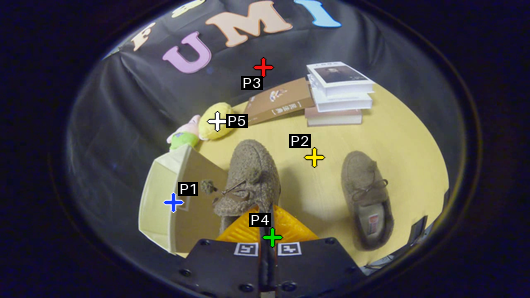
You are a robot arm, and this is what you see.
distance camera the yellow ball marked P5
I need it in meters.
~0.452 m

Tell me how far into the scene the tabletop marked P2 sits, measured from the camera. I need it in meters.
~0.328 m

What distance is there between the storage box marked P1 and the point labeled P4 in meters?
~0.196 m

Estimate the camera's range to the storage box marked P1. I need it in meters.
~0.179 m

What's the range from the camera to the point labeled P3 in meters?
~0.580 m

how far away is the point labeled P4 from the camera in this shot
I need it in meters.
~0.081 m

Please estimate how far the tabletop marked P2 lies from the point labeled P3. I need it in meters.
~0.614 m

